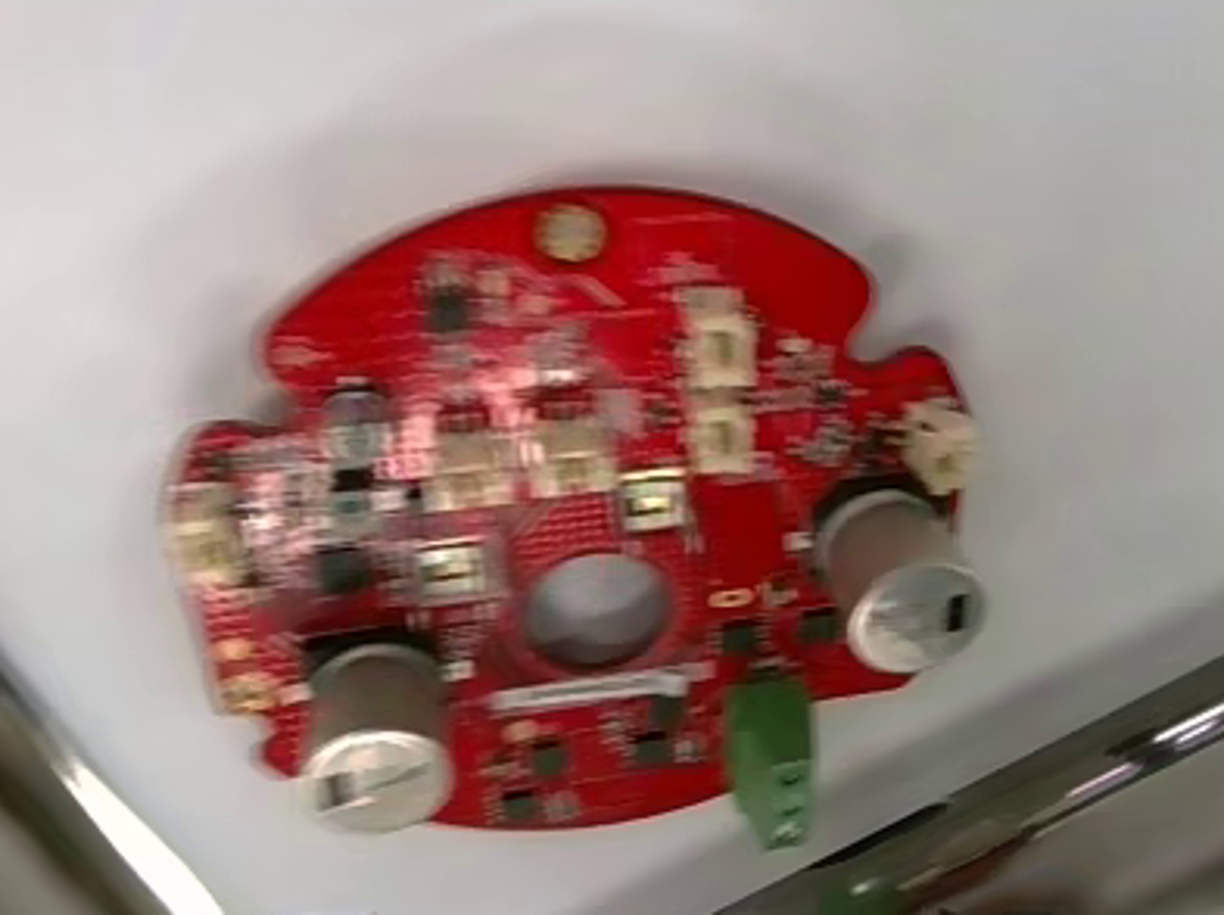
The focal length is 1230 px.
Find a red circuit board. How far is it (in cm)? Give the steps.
Location: (705, 396)
Edge pixels: (193, 434), (813, 558)
Size in pixels = √((813 − 193)² + (558 − 434)²) = 632 px
Physical size ≈ 7.3 cm
Depth = focal length × physical size ÷ size in pixels = 1230 × 7.3 ÷ 632 = 14.2 cm
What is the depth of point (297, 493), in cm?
13.2
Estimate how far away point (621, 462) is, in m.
0.138
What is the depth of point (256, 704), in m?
0.146
